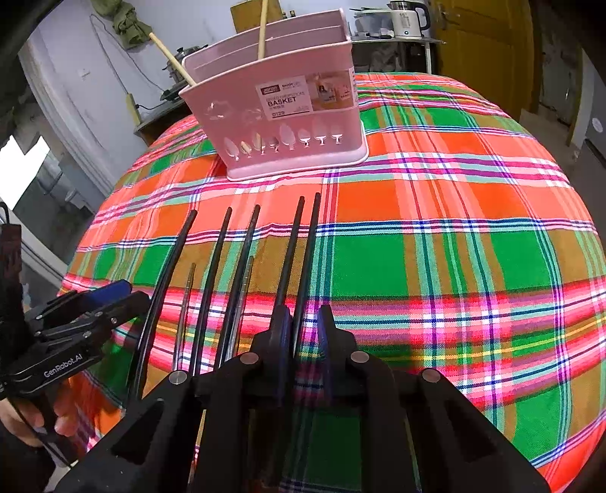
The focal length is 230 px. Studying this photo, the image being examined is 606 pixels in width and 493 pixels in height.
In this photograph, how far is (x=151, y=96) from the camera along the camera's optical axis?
1.105 m

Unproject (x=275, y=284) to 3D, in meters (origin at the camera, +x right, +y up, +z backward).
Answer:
(-0.016, -0.019, -0.145)

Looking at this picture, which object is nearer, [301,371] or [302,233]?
[301,371]

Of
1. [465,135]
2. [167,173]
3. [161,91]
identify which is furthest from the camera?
[161,91]

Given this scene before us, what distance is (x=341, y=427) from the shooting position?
0.090 metres

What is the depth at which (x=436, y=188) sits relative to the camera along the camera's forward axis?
15.1cm

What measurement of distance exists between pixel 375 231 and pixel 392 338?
69mm

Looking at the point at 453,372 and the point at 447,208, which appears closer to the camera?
the point at 453,372

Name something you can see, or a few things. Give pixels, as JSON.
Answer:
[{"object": "kettle", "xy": [407, 19]}, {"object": "yellow door", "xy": [488, 49]}]

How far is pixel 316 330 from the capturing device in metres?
0.121

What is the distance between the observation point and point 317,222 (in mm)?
163

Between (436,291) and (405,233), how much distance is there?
43 mm

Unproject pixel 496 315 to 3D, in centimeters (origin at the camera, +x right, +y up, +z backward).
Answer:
(10.9, -3.4, -9.3)

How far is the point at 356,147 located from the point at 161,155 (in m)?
0.352

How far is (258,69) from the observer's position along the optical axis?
4.97 inches

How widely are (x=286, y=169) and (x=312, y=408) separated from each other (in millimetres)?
191

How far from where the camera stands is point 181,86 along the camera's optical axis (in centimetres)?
91.1

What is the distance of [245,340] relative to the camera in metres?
0.129
